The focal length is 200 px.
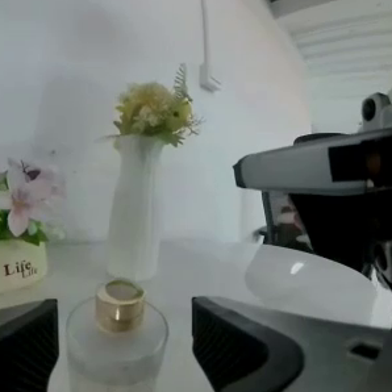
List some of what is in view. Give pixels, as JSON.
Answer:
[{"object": "small container", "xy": [117, 347]}]

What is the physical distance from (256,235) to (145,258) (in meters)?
0.932

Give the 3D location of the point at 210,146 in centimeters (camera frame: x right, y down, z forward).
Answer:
(5.8, -17.8, 73.4)

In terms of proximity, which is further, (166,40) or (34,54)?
(166,40)

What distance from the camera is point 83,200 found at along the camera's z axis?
381 mm

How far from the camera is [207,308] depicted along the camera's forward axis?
0.079 metres

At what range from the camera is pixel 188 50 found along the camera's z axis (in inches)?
24.43

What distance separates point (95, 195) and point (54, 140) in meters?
0.151

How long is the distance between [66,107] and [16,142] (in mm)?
130

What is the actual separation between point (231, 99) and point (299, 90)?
4.462 feet

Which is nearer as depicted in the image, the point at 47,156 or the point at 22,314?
the point at 22,314

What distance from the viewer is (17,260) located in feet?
0.571

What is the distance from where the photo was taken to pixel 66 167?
0.345m

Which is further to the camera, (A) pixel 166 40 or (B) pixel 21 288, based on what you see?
(A) pixel 166 40

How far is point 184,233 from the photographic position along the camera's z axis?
25.87 inches

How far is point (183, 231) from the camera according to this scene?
2.140 ft

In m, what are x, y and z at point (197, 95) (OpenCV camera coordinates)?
(0.020, -0.344, 0.663)

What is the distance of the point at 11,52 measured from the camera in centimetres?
22.6
